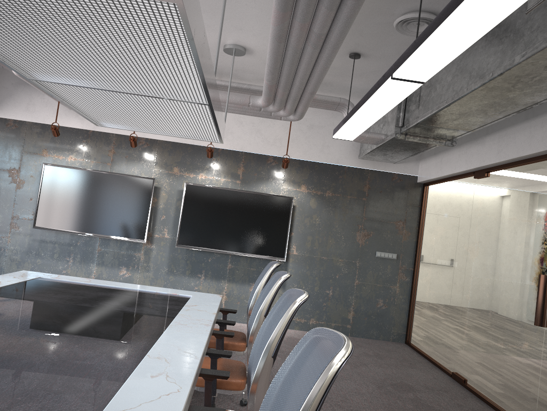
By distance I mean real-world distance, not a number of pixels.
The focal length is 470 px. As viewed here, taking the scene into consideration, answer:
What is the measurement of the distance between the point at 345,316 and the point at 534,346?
128 inches

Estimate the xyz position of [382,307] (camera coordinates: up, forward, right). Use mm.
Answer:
(-1544, 7152, 1649)

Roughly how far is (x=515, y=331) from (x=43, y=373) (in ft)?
13.5

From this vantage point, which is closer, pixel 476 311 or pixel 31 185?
pixel 476 311

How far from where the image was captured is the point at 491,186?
525cm

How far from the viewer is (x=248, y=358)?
3.05 meters

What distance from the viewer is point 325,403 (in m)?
4.13

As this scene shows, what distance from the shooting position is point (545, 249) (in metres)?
4.16

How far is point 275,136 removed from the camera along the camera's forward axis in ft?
23.5

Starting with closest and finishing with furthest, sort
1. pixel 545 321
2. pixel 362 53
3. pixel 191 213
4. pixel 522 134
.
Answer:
pixel 545 321
pixel 522 134
pixel 362 53
pixel 191 213

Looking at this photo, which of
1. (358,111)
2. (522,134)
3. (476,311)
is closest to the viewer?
(358,111)

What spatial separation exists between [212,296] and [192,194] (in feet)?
9.05

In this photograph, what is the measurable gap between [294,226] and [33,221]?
3.76 meters

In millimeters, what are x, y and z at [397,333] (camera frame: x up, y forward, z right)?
(-1923, 7149, 1874)

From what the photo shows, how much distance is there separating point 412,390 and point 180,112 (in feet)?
11.7

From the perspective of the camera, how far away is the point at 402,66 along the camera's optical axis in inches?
106

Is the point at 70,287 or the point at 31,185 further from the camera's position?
the point at 31,185

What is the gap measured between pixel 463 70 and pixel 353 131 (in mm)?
1089

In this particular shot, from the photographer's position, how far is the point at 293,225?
713 centimetres

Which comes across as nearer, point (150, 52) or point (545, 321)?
point (150, 52)

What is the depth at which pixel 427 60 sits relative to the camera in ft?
8.34

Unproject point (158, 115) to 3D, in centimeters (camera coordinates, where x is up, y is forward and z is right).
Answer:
(80, 424, -102)

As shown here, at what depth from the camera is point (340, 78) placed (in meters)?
5.74
